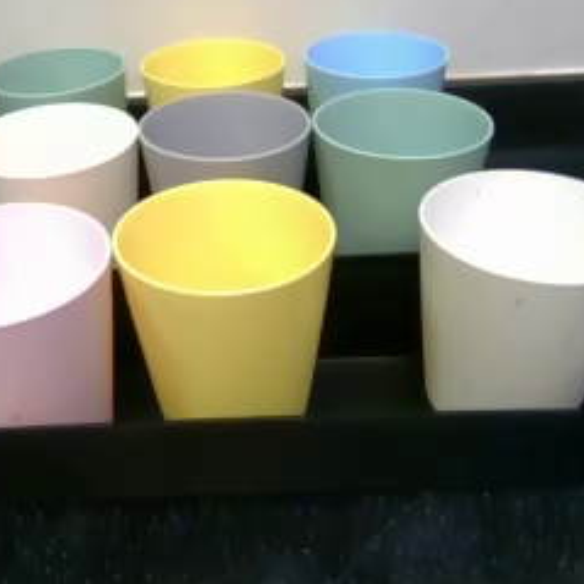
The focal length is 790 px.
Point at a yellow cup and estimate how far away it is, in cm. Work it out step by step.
Pixel: (223, 243)
Endpoints: (221, 181), (230, 415)
Span in the image = √((230 − 221)² + (415 − 181)²) = 234 px
Actual span ≈ 8.7 cm
Distance from the camera = focal length × actual span / span in the image = 790 × 8.7 / 234 = 29.4 cm
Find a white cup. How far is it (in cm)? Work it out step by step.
Pixel: (538, 245)
Endpoints: (537, 172), (537, 406)
Span in the image = 406 − 172 = 234 px
Actual span ≈ 8.5 cm
Distance from the camera = focal length × actual span / span in the image = 790 × 8.5 / 234 = 28.7 cm
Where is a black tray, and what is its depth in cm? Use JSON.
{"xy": [375, 443], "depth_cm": 27.3}
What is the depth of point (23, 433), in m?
0.265
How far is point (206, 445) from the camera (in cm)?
27.2
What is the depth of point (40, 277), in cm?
29.4
